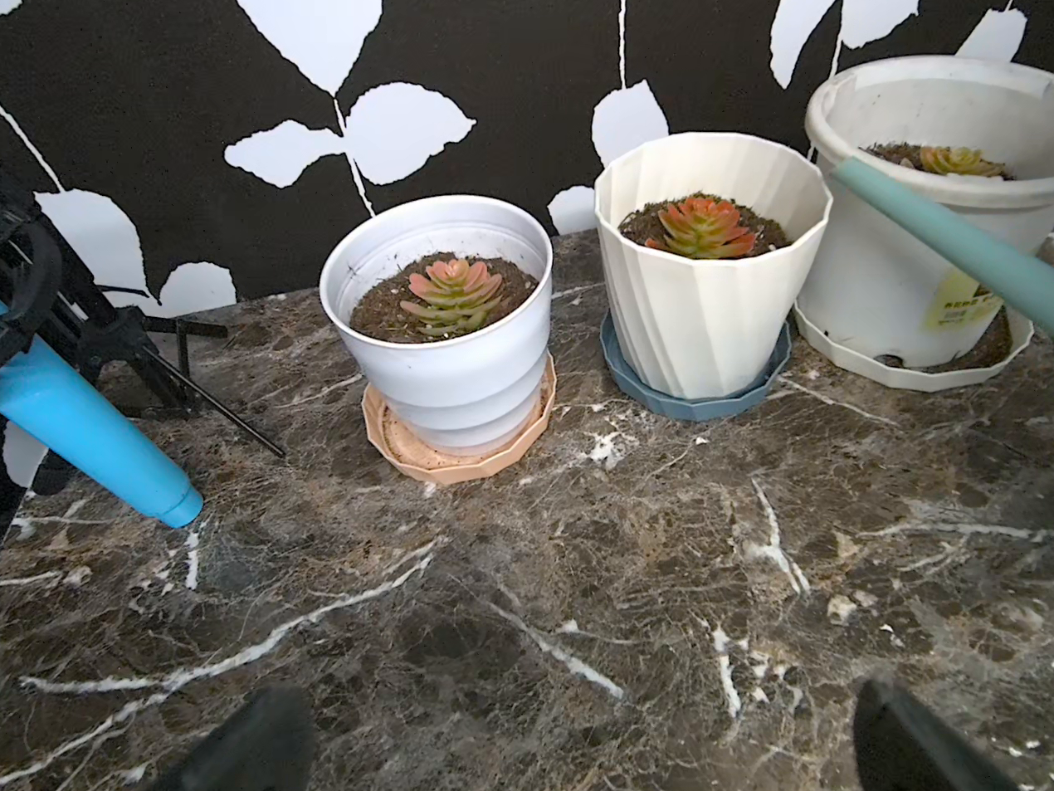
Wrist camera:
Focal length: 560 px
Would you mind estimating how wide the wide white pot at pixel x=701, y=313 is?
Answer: 0.117 meters
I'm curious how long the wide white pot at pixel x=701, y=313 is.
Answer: 0.164 meters
